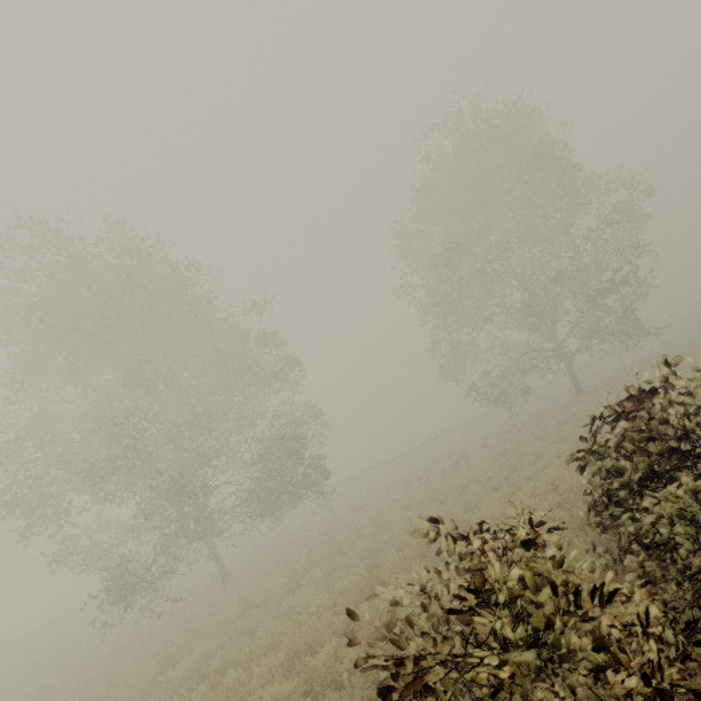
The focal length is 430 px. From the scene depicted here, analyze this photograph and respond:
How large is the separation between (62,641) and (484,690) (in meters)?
30.1

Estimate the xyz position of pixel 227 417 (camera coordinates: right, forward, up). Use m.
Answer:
(-6.75, 24.03, -3.74)

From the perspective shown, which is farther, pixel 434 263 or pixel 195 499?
pixel 434 263

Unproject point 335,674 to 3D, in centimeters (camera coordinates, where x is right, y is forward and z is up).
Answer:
(-25, 758, -582)

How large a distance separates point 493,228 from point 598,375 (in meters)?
15.2

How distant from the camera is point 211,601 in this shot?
17.8 meters

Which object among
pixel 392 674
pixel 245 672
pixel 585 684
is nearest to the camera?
pixel 392 674

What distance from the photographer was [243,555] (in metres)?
25.2

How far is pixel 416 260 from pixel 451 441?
1553cm

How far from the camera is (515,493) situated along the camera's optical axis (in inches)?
491

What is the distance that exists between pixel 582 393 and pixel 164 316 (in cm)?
2244

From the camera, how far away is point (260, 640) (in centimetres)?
1002

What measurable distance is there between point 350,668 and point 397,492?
14917 mm

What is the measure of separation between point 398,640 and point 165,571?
1359 cm

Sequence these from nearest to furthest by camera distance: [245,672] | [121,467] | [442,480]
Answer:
[245,672] → [121,467] → [442,480]

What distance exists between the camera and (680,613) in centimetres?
435

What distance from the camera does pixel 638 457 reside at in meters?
4.42

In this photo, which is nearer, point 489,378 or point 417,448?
point 489,378

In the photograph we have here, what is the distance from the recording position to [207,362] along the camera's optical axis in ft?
72.4

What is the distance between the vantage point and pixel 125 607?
1481 centimetres

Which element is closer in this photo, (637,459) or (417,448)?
(637,459)

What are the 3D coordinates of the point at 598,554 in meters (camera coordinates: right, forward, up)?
(3.80, 6.29, -3.12)
